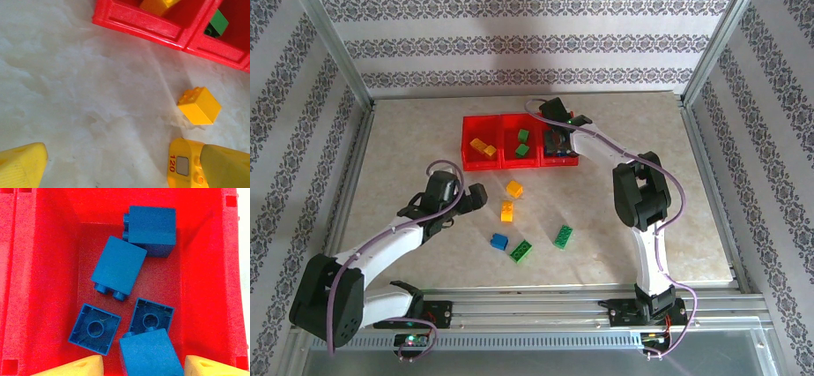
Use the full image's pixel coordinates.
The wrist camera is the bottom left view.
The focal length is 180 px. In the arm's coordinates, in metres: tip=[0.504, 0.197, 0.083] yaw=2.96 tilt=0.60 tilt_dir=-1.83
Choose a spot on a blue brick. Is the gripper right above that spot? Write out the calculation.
Blue brick: pixel (152, 367)
Where the gripper would land: (143, 359)
Gap right in the picture ≈ 0.005 m
Gap up in the picture ≈ -0.004 m
Picture right, in the arm's axes = (cos(yaw), sin(yaw)) = (cos(2.96), sin(2.96)) = (-0.984, 0.181)
Picture up, in the arm's axes = (-sin(yaw), cos(yaw)) = (-0.181, -0.984)
Move = gap right × picture right + gap up × picture up = 0.005 × (-0.984, 0.181) + (-0.004) × (-0.181, -0.984) = (-0.004, 0.005) m
New position = tip + move = (0.504, 0.197) + (-0.004, 0.005) = (0.500, 0.202) m
Length of the move = √((-0.004)² + 0.005²) = 0.006 m
Lined up (within 0.02 m)? 0.006 < 0.02, so yes
